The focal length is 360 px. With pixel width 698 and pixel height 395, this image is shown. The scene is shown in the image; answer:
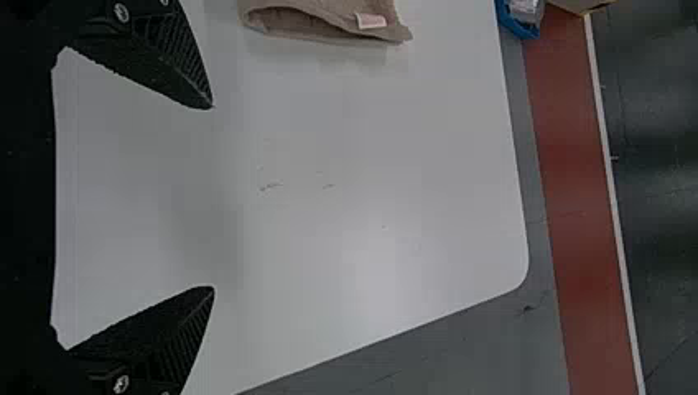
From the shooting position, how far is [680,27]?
387.0cm

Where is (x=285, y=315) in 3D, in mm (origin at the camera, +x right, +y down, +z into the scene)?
(-51, 88, 265)

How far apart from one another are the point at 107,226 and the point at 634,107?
3.687 meters

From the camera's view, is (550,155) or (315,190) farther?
(550,155)

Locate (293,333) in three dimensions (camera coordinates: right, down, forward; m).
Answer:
(-0.045, 0.103, 0.267)

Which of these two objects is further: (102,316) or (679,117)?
(679,117)

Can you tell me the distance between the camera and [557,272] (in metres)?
1.967

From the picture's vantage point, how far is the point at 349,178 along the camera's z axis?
30.8 cm

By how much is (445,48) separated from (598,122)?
264.6 cm

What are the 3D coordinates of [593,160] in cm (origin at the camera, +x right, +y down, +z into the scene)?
(159.3, -23.7, 236.2)

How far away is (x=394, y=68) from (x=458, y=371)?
1.464 metres

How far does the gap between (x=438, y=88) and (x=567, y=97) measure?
2310 mm

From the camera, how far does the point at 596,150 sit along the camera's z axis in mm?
2410

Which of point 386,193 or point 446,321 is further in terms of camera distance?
point 446,321

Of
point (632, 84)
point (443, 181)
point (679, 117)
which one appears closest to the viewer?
point (443, 181)

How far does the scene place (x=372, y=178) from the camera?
0.322 metres

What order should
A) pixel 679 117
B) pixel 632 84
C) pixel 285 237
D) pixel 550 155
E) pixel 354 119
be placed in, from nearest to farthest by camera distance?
pixel 285 237
pixel 354 119
pixel 550 155
pixel 632 84
pixel 679 117

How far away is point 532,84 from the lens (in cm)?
203.7

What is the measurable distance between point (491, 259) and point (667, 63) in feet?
14.697

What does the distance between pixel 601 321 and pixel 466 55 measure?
8.022 feet

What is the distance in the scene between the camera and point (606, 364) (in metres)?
2.159

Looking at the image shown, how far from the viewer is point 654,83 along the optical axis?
3220 millimetres

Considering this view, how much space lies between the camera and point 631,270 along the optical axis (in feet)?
8.220
